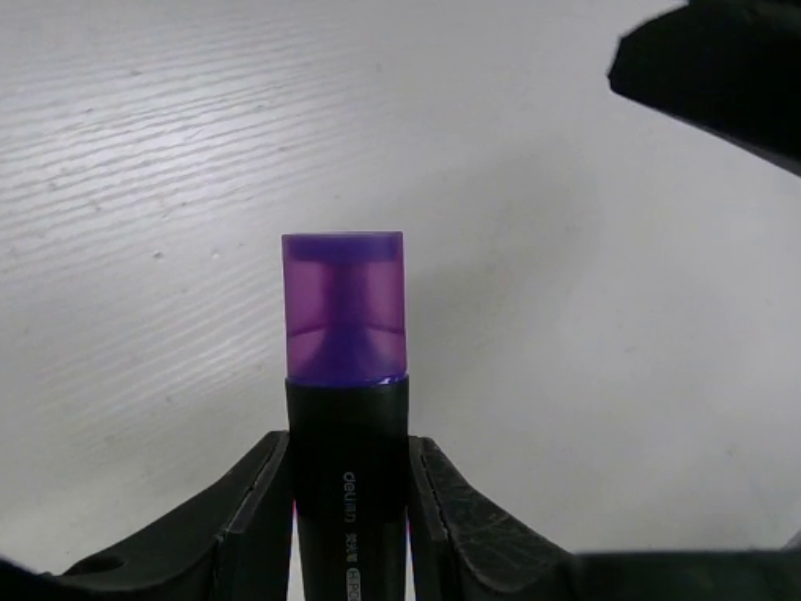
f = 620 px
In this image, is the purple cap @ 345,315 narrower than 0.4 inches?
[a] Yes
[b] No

[b] No

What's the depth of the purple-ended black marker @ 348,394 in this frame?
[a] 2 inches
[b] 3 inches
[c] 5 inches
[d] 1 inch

[c] 5 inches

